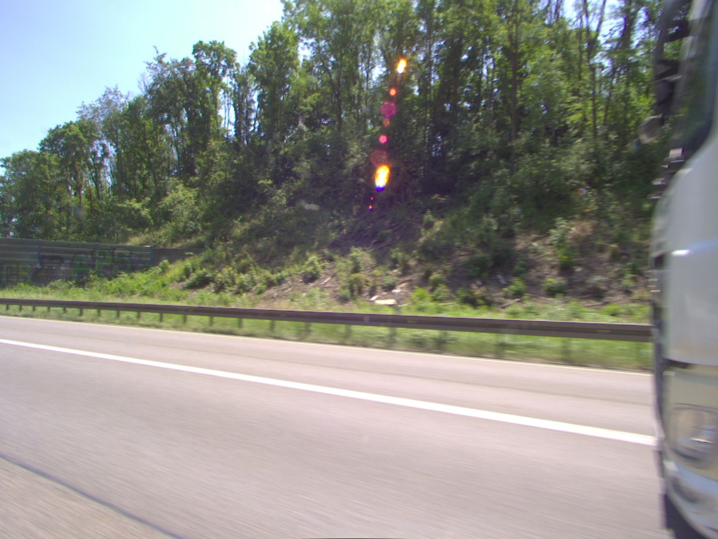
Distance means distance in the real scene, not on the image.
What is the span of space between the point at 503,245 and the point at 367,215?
45.9 ft

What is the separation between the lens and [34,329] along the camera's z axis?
1365 centimetres

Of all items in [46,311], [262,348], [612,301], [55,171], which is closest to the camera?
[262,348]

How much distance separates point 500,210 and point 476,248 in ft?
17.5

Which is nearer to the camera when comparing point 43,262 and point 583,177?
point 583,177

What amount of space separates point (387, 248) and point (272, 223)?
44.8 ft

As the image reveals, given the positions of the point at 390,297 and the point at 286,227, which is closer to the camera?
the point at 390,297

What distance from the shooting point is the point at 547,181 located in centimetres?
2891

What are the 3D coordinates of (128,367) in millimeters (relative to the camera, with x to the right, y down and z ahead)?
(-4069, 1657, 7686)

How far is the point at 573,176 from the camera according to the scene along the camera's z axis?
98.6 feet

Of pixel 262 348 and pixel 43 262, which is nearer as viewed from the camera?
pixel 262 348

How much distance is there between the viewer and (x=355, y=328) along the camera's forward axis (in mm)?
12506

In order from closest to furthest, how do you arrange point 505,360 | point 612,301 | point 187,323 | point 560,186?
point 505,360 < point 187,323 < point 612,301 < point 560,186

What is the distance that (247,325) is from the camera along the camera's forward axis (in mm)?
14011

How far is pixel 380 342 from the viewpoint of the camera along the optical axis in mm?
11078

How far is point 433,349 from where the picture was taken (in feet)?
33.8

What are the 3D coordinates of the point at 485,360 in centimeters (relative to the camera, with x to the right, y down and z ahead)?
(251, 173, 874)

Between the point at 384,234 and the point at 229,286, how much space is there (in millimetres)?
10897

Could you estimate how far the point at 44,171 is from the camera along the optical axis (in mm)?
78518

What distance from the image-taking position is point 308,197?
43.7 m

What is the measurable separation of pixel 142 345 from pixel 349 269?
55.7 feet

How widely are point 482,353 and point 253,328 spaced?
719 cm

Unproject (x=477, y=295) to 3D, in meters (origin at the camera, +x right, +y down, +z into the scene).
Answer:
(5.09, 1.08, 18.99)
